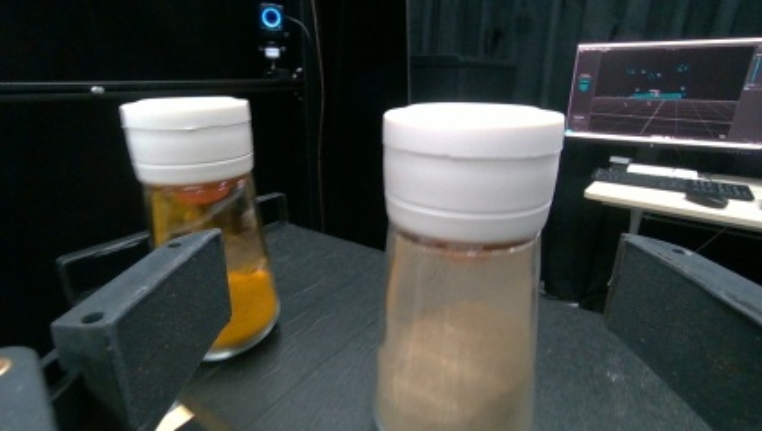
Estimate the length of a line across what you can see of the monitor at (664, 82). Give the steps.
Actual span ≈ 37.9 cm
Edges: (664, 42), (664, 144)
Apparent span = 144 - 42 = 102 px
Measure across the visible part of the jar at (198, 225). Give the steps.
Actual span ≈ 5.1 cm
Edges: (152, 235), (257, 214)
Apparent span = √((257 - 152)² + (235 - 214)²) = 107 px
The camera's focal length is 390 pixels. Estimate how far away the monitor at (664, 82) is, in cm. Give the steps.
Distance = focal length × actual span / apparent span = 390 × 37.9 / 102 = 144.9 cm
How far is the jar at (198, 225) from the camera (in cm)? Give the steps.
Distance = focal length × actual span / apparent span = 390 × 5.1 / 107 = 18.6 cm
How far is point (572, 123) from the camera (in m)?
1.683
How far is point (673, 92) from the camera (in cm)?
146.3
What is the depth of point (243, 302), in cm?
20.9
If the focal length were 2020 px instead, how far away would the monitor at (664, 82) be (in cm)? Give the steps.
Distance = focal length × actual span / apparent span = 2020 × 37.9 / 102 = 750.6 cm
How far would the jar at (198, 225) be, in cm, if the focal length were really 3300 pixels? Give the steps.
Distance = focal length × actual span / apparent span = 3300 × 5.1 / 107 = 157.3 cm
